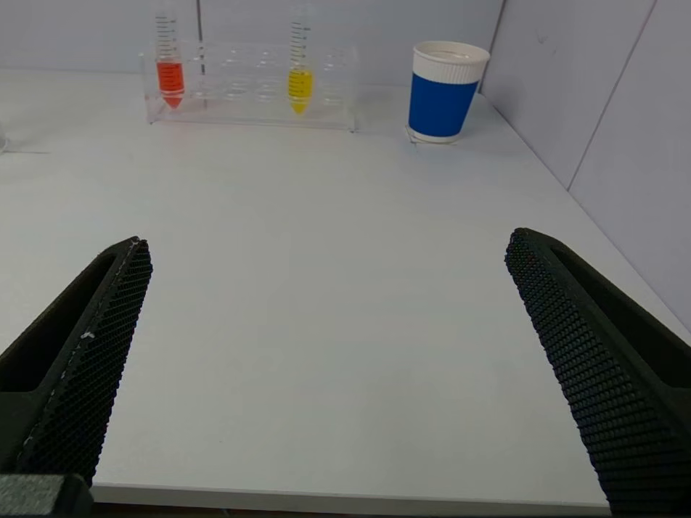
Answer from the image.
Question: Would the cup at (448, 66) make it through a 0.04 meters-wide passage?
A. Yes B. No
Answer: B. No

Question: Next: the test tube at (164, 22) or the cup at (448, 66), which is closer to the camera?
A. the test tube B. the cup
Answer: B. the cup

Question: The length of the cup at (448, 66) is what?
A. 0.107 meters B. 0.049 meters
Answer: A. 0.107 meters

